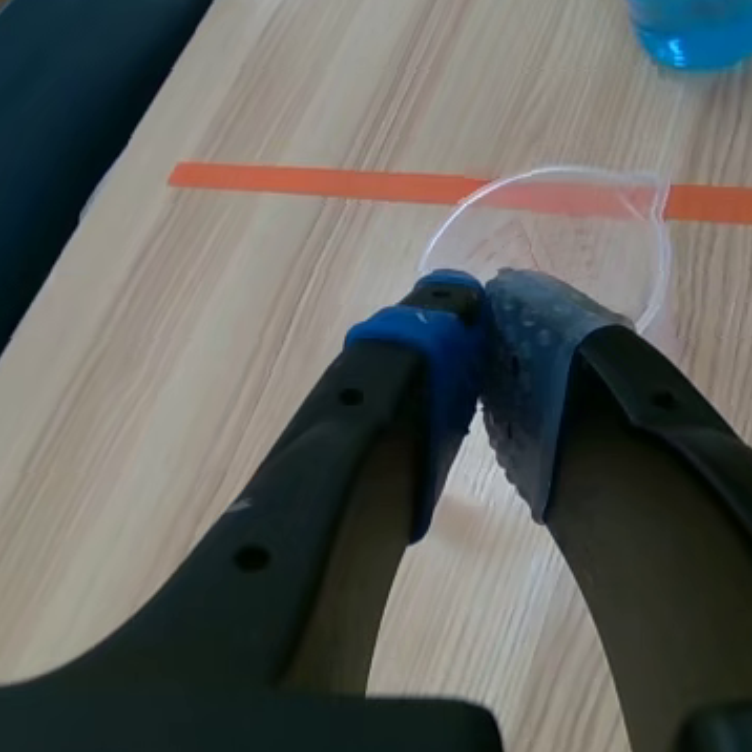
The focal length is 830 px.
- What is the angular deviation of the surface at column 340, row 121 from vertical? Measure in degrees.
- 90°
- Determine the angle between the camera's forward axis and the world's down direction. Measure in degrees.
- 38°
